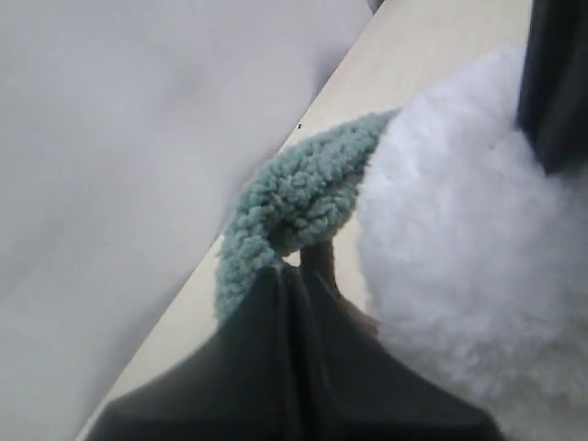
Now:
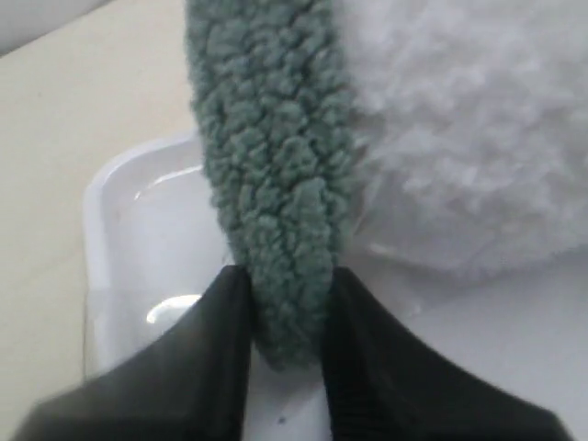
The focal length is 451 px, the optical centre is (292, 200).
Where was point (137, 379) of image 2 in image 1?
on the gripper
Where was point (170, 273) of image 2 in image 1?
out of view
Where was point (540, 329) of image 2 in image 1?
out of view
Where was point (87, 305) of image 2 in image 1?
out of view
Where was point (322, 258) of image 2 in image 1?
moved
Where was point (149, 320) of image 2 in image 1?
out of view
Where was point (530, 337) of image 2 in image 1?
out of view
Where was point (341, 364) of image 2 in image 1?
on the gripper
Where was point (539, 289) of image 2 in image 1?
out of view
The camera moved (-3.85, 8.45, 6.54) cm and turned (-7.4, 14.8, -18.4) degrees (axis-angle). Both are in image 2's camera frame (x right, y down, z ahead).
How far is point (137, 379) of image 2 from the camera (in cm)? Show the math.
In image 1: it moves with the camera, so can't triangulate
Depth ≈ 6.3 cm
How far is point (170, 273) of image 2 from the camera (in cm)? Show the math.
In image 1: out of view, so can't triangulate
Depth ≈ 15.6 cm
